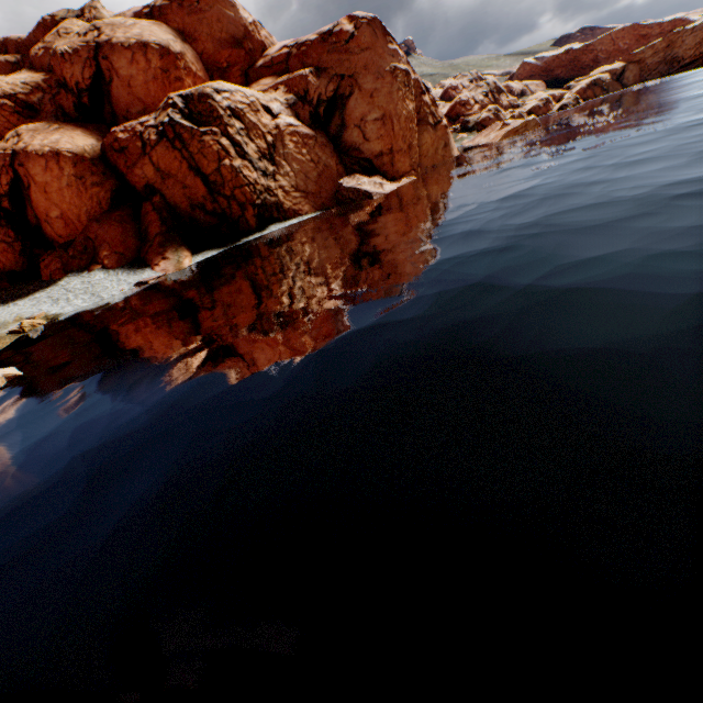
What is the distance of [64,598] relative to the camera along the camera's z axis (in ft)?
23.6

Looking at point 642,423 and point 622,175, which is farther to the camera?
point 622,175

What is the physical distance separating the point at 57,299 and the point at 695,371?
45580 millimetres

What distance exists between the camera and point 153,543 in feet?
25.3

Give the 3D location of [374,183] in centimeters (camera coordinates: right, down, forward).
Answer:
(274, -2036, 4272)

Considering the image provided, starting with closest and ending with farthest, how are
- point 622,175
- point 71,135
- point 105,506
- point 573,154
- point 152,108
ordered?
point 105,506, point 622,175, point 573,154, point 71,135, point 152,108

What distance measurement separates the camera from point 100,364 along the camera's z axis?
60.2ft

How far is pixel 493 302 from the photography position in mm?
12734

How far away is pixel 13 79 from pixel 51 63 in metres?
4.81

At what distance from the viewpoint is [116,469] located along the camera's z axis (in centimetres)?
1034

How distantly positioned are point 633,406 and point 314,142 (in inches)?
1817

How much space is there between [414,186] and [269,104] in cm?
2066

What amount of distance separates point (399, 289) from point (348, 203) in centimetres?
3021

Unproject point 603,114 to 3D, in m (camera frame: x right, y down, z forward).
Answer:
(34.90, -32.77, 48.66)

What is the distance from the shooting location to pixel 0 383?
19.5 metres

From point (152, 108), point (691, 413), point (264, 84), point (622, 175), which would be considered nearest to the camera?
point (691, 413)

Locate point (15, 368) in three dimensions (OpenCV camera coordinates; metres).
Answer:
(-20.82, 1.06, 21.81)

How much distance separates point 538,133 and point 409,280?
50.6 meters

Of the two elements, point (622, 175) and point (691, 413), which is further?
point (622, 175)

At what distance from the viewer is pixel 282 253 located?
2930 centimetres

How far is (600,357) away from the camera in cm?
891

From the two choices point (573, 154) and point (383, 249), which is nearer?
point (383, 249)

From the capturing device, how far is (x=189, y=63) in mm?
43000
